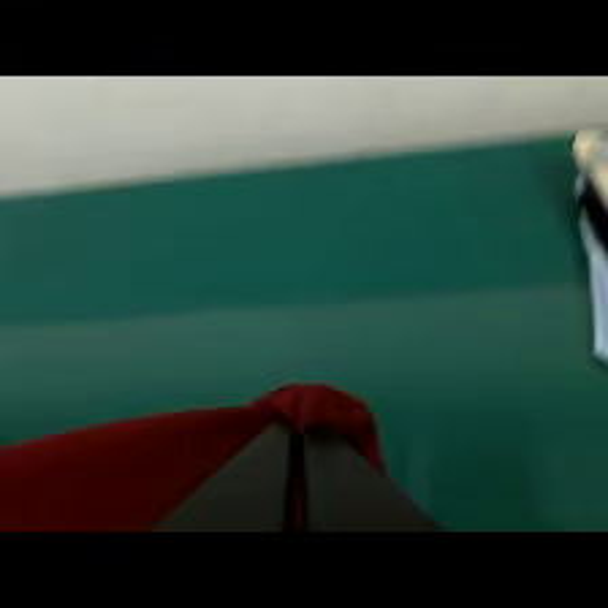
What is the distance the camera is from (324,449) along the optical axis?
143 millimetres

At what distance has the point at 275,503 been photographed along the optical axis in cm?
11.3

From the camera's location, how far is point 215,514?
108 millimetres

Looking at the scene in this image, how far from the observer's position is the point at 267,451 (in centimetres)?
14.2

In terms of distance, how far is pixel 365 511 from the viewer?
0.364 feet

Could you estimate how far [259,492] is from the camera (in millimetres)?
117

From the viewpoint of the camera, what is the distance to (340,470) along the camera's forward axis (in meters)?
0.13

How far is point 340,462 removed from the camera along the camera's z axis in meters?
0.13
